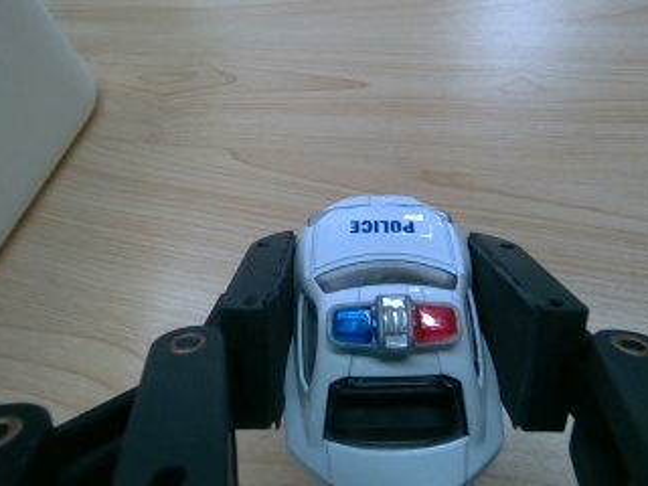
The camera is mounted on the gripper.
What's the depth of the white toy police car at (x=385, y=304) in this frame? Answer in mm. Number only.
78

I need to know: is the spot at (x=316, y=82) over 300 millimetres from the camera? True or false?
false

Camera-to-spot at (x=241, y=252) range? Answer in mm. Number only.
183

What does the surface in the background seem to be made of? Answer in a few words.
Light wood or wood laminate

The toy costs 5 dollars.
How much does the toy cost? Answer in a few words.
5 dollars

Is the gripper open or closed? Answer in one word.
Closed

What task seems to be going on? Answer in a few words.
Grasping a toy police car

